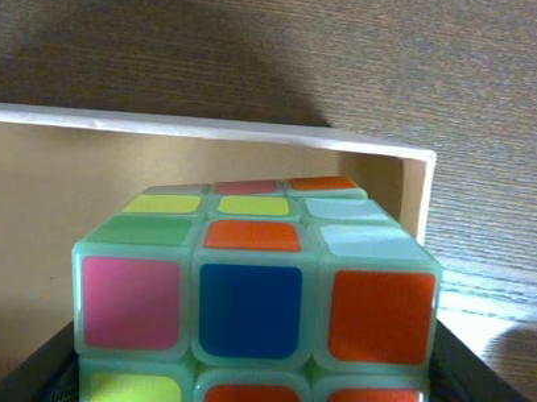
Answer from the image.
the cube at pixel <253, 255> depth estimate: 0.065m.
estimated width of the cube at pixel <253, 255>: 0.018m.
